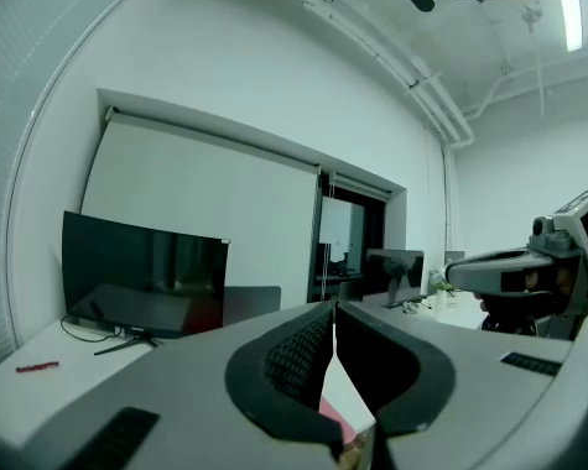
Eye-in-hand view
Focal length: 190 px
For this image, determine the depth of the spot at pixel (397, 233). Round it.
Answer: In this image, the depth of the spot at pixel (397, 233) is roughly 161 cm.
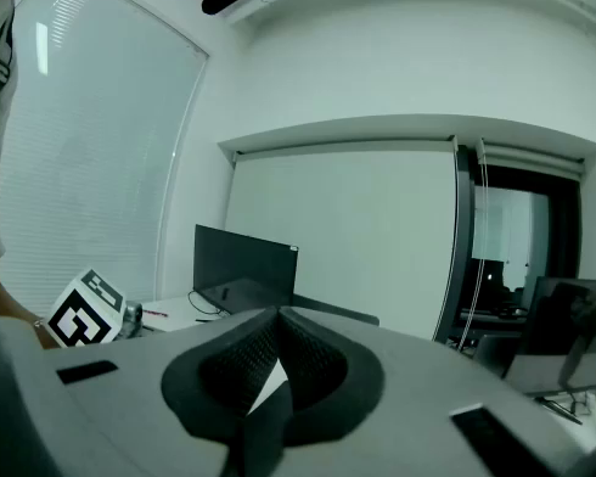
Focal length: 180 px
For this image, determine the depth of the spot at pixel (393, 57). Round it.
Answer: In this image, the depth of the spot at pixel (393, 57) is roughly 60 cm.
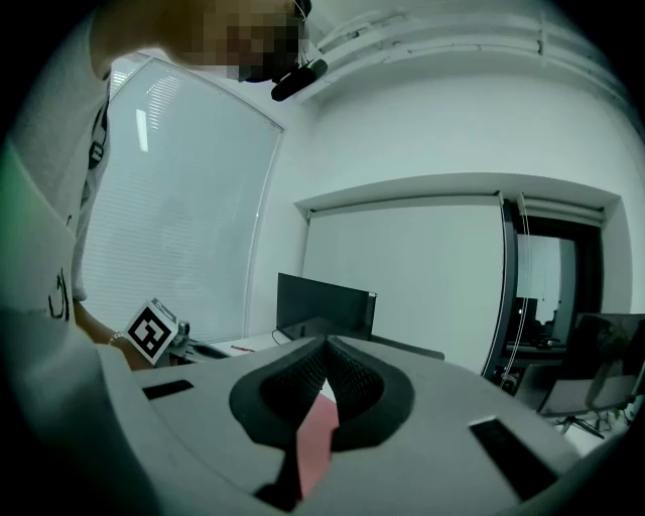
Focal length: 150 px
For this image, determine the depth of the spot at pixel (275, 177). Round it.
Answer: In this image, the depth of the spot at pixel (275, 177) is roughly 110 cm.
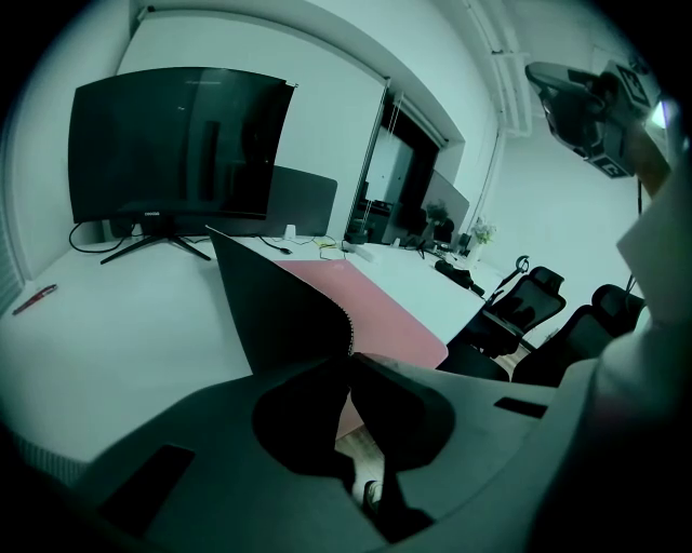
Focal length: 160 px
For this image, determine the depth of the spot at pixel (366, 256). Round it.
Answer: In this image, the depth of the spot at pixel (366, 256) is roughly 64 cm.
